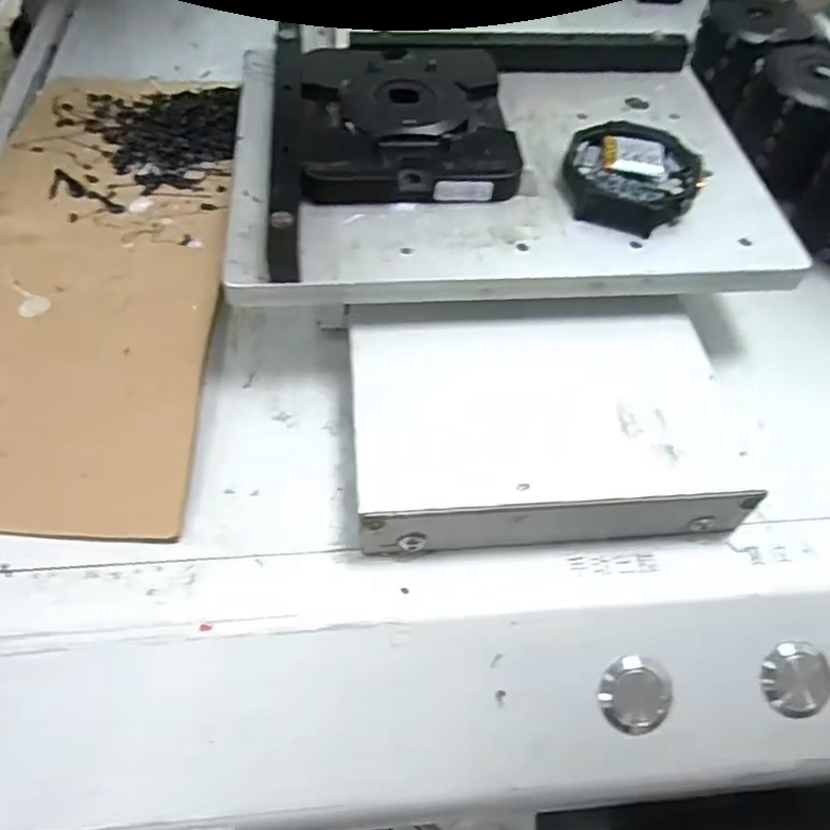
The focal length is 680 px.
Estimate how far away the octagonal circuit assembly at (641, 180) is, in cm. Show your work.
Edges: (561, 174), (703, 174)
Physical size ≈ 5.2 cm
Size in pixels = 703 − 561 = 142 px
Depth = focal length × physical size ÷ size in pixels = 680 × 5.2 ÷ 142 = 24.9 cm
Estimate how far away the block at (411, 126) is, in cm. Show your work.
Edges: (300, 138), (516, 138)
Physical size ≈ 8.4 cm
Size in pixels = 516 − 300 = 216 px
Depth = focal length × physical size ÷ size in pixels = 680 × 8.4 ÷ 216 = 26.4 cm
